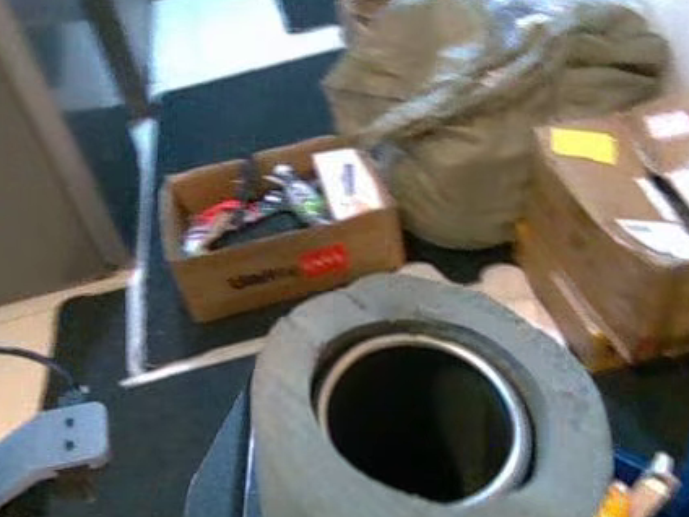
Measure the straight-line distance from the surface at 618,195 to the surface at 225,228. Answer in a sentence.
distance from the surface at 618,195 to the surface at 225,228 is roughly 79.5 centimeters
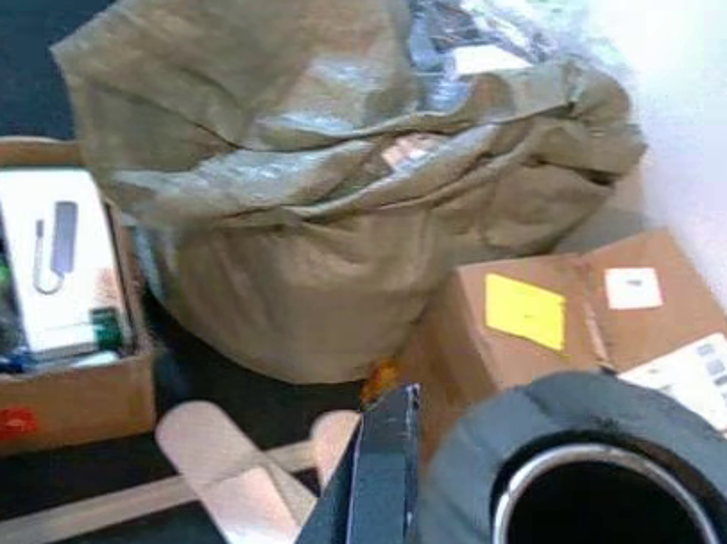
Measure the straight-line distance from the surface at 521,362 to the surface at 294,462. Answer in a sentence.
distance from the surface at 521,362 to the surface at 294,462 is roughly 34.4 centimeters
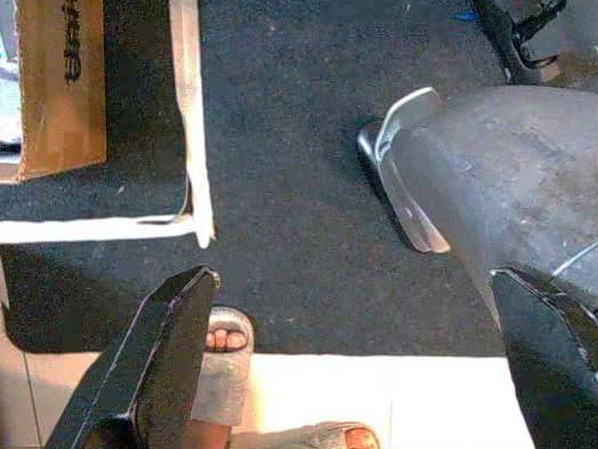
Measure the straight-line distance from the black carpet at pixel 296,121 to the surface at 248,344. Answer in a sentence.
distance from the black carpet at pixel 296,121 to the surface at 248,344 is roughly 32.6 centimeters
